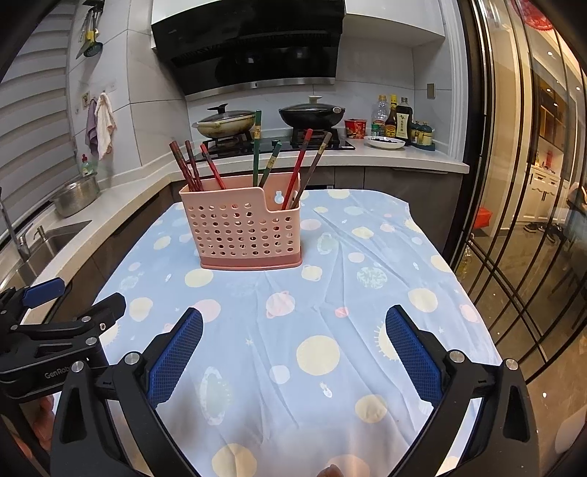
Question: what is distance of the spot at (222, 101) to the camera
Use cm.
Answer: Approximately 112.9 centimetres.

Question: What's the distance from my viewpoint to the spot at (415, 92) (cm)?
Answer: Estimated at 104.5 centimetres.

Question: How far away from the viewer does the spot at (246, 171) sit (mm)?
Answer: The spot at (246, 171) sits about 832 millimetres away.

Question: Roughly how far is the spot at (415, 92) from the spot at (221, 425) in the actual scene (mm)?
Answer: About 1685 millimetres.

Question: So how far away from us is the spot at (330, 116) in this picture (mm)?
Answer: Close to 879 millimetres.

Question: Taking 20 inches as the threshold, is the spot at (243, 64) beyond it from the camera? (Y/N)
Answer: Y.

